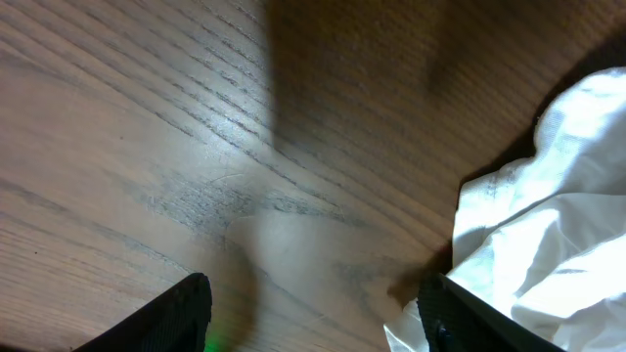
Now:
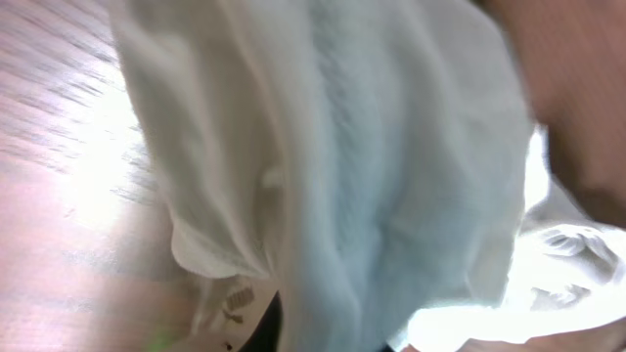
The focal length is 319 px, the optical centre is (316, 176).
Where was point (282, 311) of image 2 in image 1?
on the gripper
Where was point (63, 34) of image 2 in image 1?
out of view
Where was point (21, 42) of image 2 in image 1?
out of view
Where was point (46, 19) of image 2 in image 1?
out of view
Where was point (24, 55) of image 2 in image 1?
out of view
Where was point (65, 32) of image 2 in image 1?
out of view
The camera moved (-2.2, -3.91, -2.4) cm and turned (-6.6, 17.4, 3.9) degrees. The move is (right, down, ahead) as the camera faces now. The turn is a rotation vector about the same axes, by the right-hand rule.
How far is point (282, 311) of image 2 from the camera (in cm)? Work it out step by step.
Same point in image 1: it moves with the camera, so can't triangulate
Estimated depth ≈ 6.8 cm
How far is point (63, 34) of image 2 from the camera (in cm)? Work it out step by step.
Same point in image 1: out of view, so can't triangulate
Estimated depth ≈ 9.4 cm
